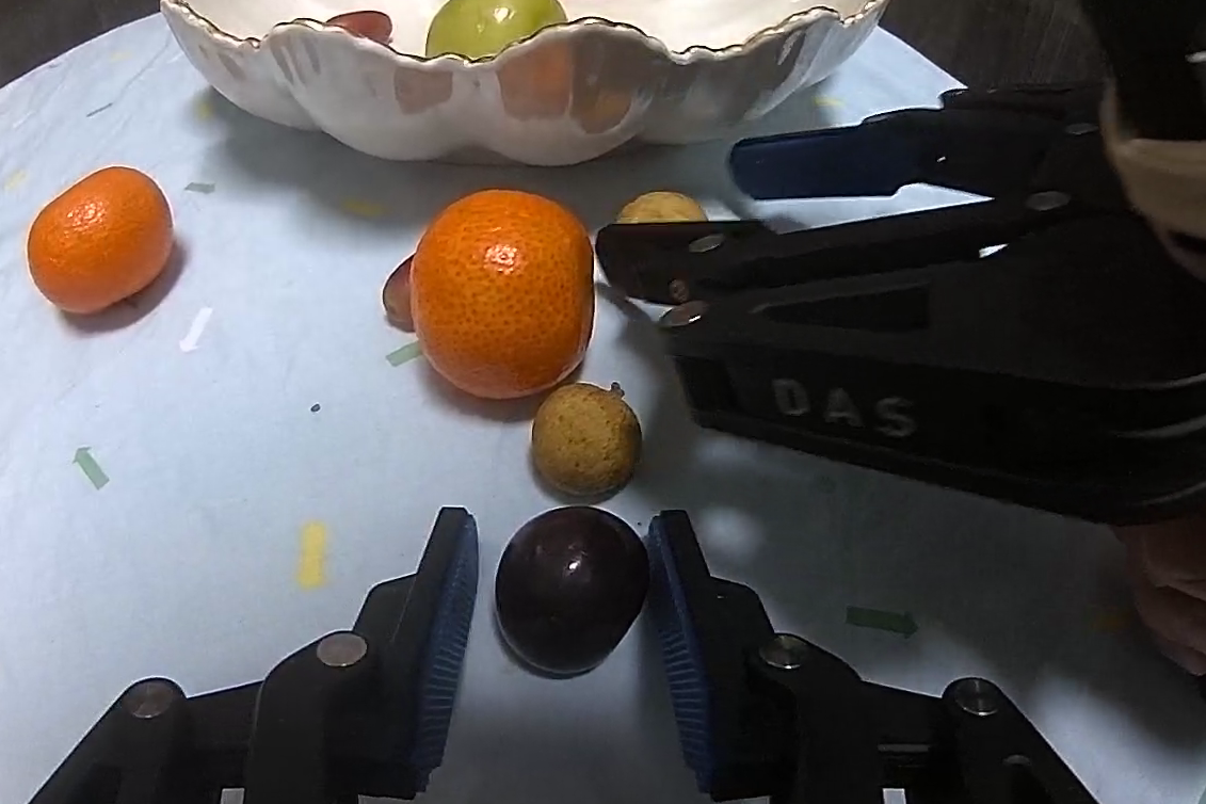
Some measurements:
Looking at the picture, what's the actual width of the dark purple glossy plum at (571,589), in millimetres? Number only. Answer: 25
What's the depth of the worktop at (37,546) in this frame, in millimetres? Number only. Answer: 114
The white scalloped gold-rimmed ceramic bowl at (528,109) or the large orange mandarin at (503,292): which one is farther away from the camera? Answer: white scalloped gold-rimmed ceramic bowl
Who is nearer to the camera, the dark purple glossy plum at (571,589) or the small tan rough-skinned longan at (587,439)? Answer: dark purple glossy plum
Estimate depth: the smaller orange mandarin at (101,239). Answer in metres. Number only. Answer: 0.141
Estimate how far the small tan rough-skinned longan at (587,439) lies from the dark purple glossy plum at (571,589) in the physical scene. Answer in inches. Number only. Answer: 1.2
